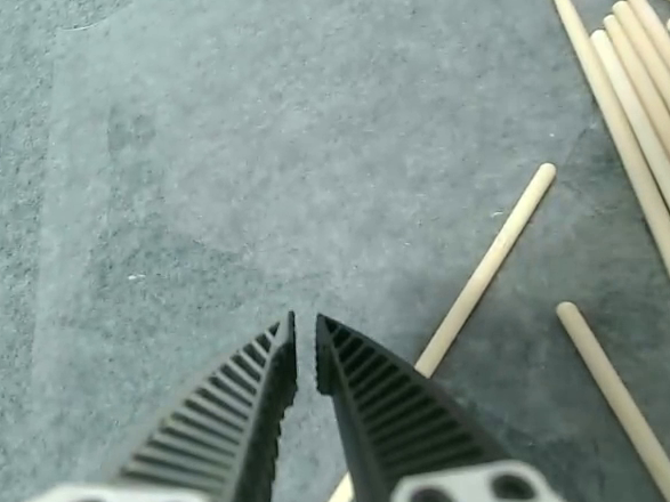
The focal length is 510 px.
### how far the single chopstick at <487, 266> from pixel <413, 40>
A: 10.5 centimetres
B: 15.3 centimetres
A

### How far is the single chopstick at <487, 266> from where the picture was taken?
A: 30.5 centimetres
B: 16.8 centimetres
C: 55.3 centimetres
B

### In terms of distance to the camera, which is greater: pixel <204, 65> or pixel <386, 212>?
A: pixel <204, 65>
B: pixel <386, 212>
A

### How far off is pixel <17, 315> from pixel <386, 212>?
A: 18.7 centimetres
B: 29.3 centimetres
A

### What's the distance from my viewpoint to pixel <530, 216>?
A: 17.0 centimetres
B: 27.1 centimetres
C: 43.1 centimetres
A

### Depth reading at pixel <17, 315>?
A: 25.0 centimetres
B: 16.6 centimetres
A

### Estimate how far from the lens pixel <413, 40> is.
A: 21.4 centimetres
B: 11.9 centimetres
A

